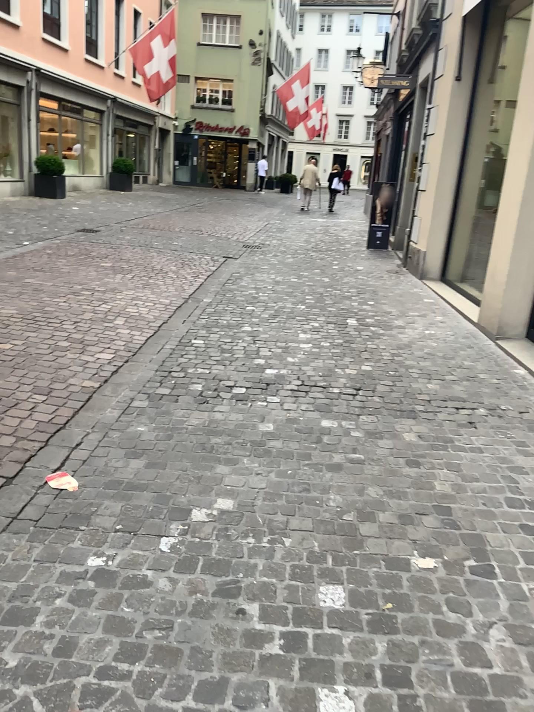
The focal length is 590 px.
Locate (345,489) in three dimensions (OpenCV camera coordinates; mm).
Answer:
(355, 636, 2666)

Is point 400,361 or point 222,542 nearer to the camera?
point 222,542

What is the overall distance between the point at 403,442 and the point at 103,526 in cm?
163

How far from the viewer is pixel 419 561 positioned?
2.18 metres

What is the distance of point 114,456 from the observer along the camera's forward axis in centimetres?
286

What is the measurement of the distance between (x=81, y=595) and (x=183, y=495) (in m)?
0.70

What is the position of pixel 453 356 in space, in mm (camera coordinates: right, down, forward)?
(1527, 64, 4828)

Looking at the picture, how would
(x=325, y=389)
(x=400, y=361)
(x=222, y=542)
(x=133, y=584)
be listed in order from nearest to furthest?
1. (x=133, y=584)
2. (x=222, y=542)
3. (x=325, y=389)
4. (x=400, y=361)

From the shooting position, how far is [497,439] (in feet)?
10.7

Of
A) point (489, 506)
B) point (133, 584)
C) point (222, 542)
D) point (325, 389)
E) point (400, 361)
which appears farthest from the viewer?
point (400, 361)

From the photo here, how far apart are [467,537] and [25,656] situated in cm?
163

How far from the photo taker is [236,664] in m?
1.68

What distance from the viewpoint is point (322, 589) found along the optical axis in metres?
2.01

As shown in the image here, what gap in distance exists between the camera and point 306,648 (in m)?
1.75

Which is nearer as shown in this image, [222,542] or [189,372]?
[222,542]

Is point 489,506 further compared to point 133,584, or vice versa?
point 489,506

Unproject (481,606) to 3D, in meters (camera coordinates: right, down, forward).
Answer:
(0.71, 0.86, 1.97)

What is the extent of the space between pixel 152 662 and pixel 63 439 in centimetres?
156

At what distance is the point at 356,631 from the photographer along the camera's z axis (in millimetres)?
1828

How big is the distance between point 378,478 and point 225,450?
0.77 m

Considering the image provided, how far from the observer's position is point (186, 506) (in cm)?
247

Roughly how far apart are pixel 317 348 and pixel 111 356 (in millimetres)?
1602

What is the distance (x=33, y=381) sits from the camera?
12.0 feet
